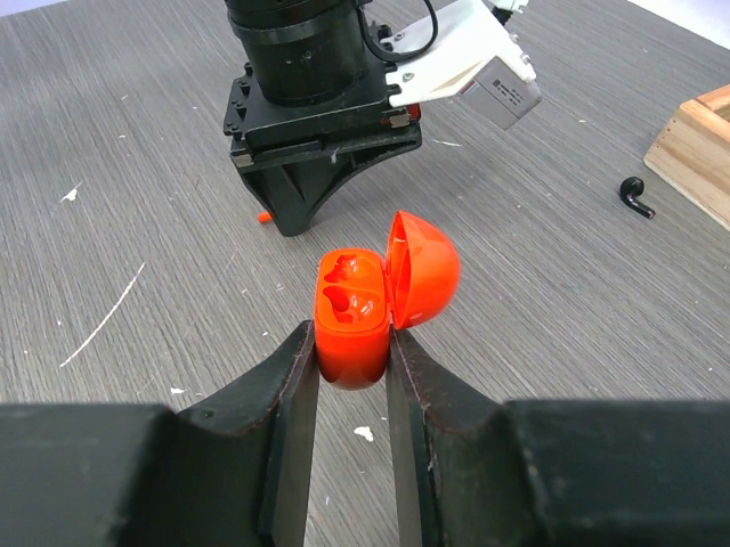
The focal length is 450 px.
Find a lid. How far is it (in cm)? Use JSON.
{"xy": [422, 259], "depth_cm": 11.6}
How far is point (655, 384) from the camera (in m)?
0.248
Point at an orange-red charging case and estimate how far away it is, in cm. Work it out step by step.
Location: (368, 293)
Edges: (317, 354), (434, 228)
Span in the image = √((434 - 317)² + (354 - 228)²) = 172 px
True span ≈ 4.8 cm
Distance from the camera = focal length × true span / span in the image = 450 × 4.8 / 172 = 12.6 cm
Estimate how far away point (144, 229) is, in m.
0.311
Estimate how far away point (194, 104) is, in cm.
39.2
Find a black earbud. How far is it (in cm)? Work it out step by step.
Location: (632, 187)
Edges: (627, 178), (641, 213)
Span in the image = √((641 - 627)² + (213 - 178)²) = 38 px
True span ≈ 2.7 cm
Distance from the camera = focal length × true span / span in the image = 450 × 2.7 / 38 = 32.0 cm
